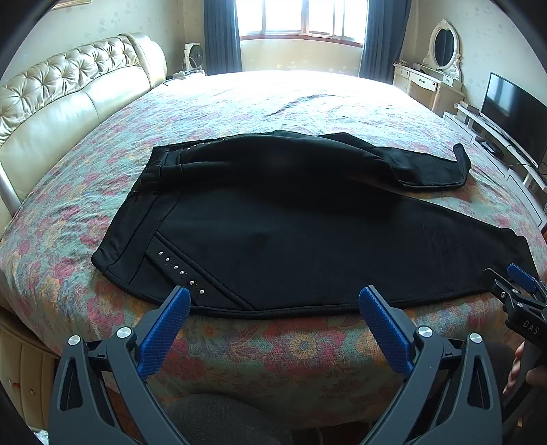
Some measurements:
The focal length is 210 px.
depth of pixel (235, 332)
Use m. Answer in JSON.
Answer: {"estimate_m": 0.177}
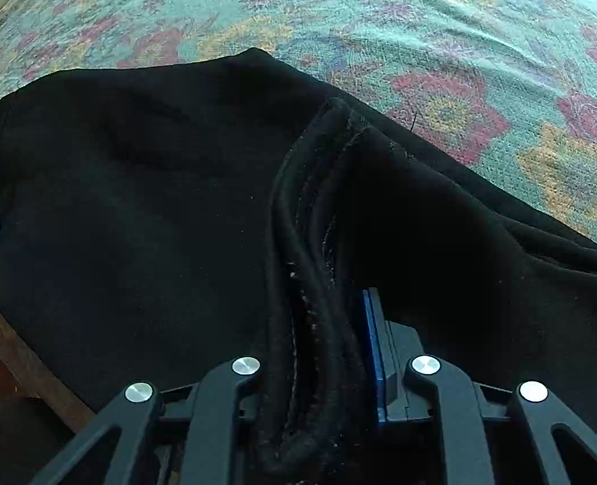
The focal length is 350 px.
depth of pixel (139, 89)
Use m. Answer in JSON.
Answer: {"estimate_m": 0.213}
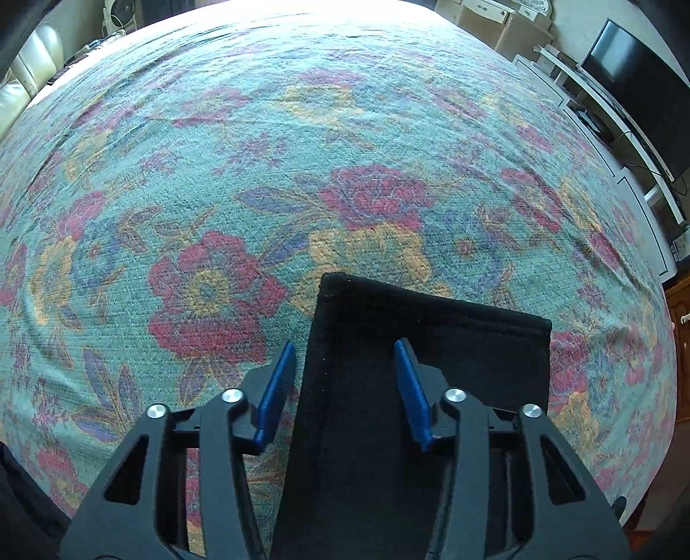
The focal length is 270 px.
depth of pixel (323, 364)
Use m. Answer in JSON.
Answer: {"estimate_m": 0.103}
